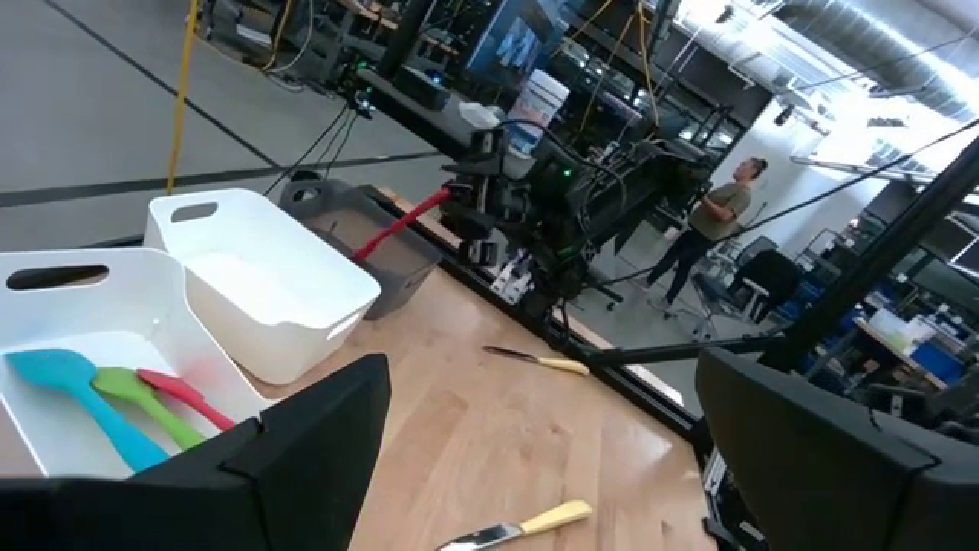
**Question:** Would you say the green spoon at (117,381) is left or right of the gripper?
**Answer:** left

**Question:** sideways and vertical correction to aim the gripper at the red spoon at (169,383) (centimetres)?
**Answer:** 23.8 to the left, 12.9 down

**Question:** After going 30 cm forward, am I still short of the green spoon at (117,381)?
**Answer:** No.

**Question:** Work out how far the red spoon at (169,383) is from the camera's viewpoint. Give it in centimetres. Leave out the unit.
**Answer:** 34.3

